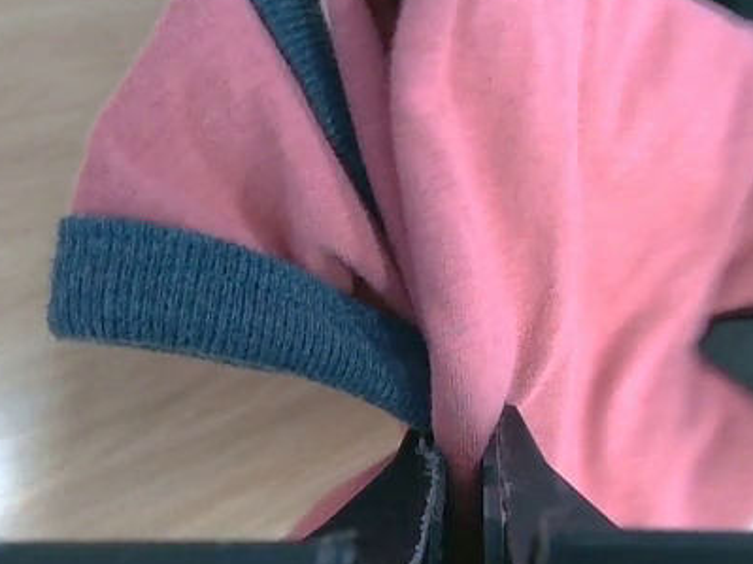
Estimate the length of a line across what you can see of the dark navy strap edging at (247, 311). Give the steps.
Real size ~ 1.8 cm
Endpoints: (234, 365), (262, 256)
Apparent size = sqrt((262 - 234)**2 + (365 - 256)**2) = 113 px
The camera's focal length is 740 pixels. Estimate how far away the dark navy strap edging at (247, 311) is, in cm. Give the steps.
Distance from the camera = focal length * real size / apparent size = 740 * 1.8 / 113 = 11.8 cm
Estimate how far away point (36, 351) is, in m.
0.212
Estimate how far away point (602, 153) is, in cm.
18.3
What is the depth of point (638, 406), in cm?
20.5
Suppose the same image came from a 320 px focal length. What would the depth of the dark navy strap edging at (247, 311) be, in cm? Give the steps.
Distance from the camera = focal length * real size / apparent size = 320 * 1.8 / 113 = 5.1 cm
